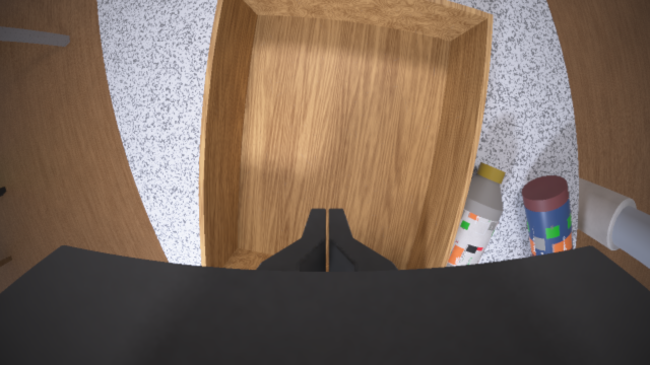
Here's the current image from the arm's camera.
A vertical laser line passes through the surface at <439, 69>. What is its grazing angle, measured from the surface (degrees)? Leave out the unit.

90

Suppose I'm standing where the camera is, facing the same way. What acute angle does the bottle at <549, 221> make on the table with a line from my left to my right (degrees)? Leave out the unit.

64

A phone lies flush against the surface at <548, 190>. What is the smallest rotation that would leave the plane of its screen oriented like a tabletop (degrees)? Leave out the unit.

90

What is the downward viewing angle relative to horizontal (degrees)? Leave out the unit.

75

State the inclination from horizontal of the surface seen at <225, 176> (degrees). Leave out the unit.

90

